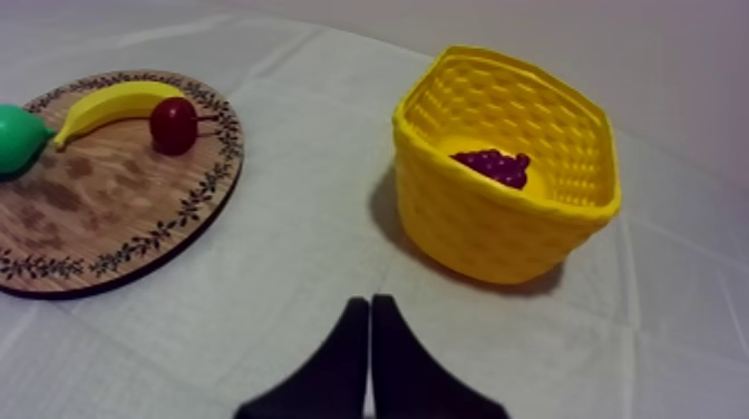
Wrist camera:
The real width of the yellow basket at 479,240 is roughly 16.7 centimetres.
